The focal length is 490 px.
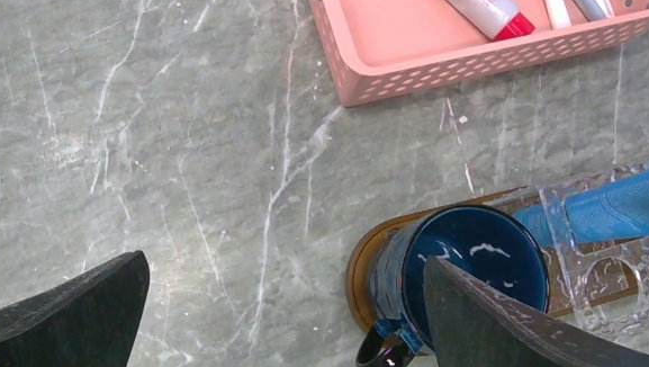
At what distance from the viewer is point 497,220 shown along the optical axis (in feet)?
0.926

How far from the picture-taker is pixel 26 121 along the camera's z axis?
0.352m

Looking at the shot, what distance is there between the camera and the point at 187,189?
36.2cm

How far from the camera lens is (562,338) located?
85mm

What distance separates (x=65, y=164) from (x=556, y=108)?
401 millimetres

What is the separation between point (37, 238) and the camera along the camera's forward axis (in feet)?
1.105

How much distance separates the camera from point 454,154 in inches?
15.92

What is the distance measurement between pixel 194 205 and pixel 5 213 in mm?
134

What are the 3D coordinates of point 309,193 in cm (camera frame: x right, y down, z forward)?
(-1.2, 0.8, 37.7)

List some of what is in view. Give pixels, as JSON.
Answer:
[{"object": "red cap", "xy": [514, 27]}, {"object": "dark-blue mug", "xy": [475, 262]}]

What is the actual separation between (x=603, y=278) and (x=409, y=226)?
0.390 ft

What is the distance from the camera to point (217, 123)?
37.6 centimetres

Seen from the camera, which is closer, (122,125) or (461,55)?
(461,55)

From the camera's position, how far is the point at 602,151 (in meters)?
0.428

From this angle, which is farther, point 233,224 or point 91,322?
point 233,224

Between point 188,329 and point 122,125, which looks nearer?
point 188,329

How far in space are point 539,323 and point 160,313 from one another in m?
0.302

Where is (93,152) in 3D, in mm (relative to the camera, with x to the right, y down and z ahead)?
(-172, -23, 356)
